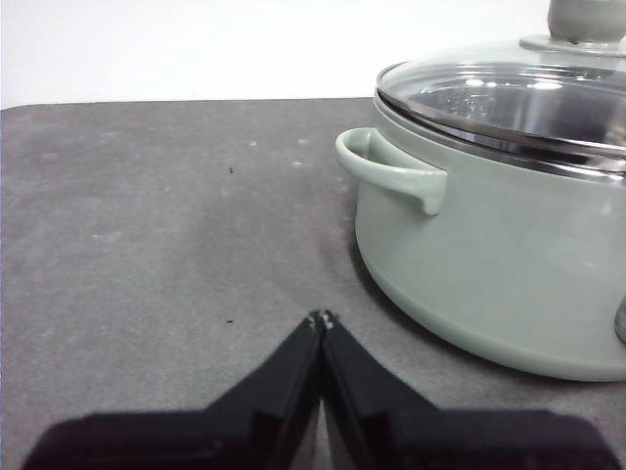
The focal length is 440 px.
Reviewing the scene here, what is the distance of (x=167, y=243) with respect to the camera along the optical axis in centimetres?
37.8

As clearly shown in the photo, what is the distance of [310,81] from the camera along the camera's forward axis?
2.530 ft

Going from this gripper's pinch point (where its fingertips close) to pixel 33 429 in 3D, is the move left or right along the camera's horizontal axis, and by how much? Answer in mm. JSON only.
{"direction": "left", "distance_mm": 147}

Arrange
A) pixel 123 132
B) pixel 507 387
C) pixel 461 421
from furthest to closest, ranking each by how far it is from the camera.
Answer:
1. pixel 123 132
2. pixel 507 387
3. pixel 461 421

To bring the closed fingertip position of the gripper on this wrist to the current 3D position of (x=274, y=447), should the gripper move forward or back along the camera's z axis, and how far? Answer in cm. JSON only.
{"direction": "back", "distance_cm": 6.4}

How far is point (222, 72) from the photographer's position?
28.96 inches

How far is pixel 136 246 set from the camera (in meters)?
0.372

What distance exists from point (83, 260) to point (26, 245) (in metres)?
0.060

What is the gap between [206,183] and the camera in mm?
478

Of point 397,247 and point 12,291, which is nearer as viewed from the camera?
point 397,247

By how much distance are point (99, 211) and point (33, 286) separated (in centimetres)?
11.2

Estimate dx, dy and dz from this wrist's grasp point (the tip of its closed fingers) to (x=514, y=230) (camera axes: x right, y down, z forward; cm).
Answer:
(9.1, -2.9, 7.6)

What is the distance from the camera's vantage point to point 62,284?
32.7 centimetres

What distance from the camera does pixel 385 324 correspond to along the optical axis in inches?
11.82

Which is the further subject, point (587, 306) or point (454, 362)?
point (454, 362)

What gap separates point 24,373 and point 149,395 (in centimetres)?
7.7

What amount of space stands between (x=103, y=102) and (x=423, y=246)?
0.663m

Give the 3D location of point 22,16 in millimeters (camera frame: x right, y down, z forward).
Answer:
(-428, -316, 637)

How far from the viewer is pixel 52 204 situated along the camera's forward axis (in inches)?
16.96

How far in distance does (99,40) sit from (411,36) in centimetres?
49.6

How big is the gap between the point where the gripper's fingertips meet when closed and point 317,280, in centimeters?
20.7

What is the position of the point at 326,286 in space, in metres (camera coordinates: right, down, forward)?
(0.005, 0.038, 0.334)

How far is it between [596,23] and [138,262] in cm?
34.1

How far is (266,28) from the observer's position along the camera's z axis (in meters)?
0.710

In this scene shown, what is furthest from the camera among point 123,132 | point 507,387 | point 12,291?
point 123,132

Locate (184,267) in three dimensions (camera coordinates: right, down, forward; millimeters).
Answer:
(-106, 25, 348)

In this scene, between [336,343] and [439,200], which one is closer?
[336,343]
